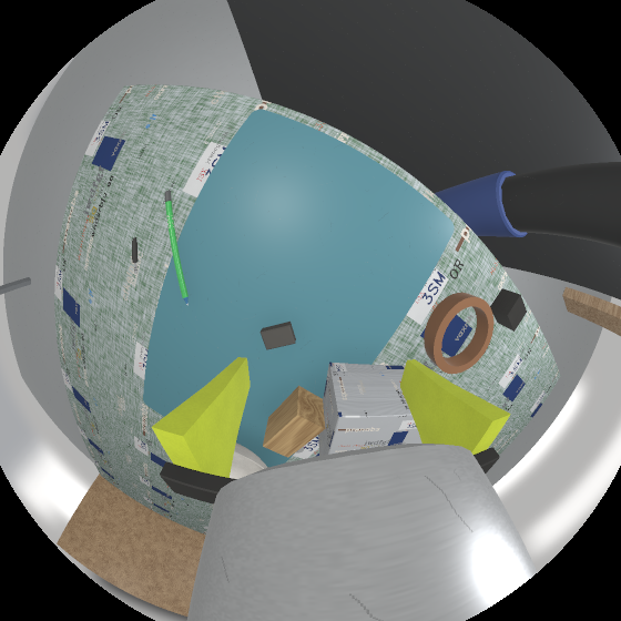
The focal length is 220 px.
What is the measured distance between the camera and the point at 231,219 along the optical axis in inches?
7.48

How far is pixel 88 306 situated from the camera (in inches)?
8.36

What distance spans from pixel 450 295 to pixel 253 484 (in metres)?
0.26

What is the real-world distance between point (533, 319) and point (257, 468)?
1.750ft

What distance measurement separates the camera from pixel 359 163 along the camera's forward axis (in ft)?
0.57

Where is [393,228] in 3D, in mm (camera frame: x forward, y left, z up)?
(194, -82, 81)

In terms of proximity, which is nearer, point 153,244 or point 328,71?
point 153,244

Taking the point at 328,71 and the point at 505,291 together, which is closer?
the point at 505,291

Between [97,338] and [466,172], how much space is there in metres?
0.88

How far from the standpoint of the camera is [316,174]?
179 millimetres

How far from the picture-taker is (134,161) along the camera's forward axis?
0.16 metres

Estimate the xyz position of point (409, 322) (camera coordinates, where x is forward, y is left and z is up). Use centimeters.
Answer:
(22.3, -11.1, -1.3)

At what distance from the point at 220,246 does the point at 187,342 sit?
119 millimetres

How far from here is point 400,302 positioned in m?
0.22

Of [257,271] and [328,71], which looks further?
[328,71]

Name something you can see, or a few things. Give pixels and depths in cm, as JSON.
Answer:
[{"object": "box", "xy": [365, 408], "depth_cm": 16.2}, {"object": "plug", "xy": [134, 253], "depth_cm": 18.9}, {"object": "cube", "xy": [508, 308], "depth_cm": 18.8}, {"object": "block", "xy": [278, 335], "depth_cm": 21.0}, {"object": "pen", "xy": [175, 246], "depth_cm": 19.0}]

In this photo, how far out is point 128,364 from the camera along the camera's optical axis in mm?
239

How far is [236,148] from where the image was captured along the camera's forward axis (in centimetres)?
16.8
